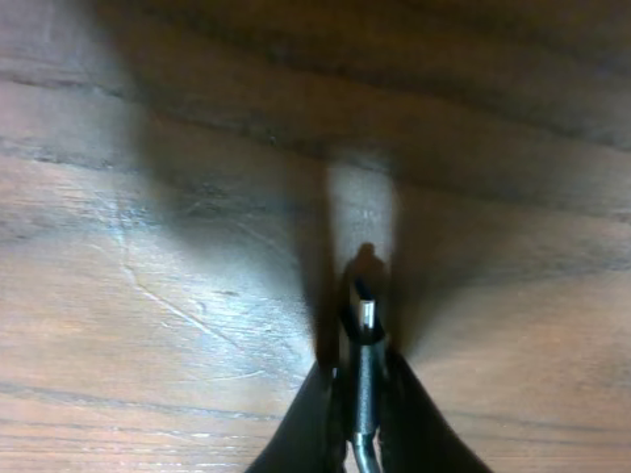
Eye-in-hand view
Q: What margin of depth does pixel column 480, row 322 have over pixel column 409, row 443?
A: 2.3 centimeters
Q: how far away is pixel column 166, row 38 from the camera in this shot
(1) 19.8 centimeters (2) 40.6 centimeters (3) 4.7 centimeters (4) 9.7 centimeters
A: 3
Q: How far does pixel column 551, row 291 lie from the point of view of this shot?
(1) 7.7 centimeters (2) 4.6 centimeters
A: 1
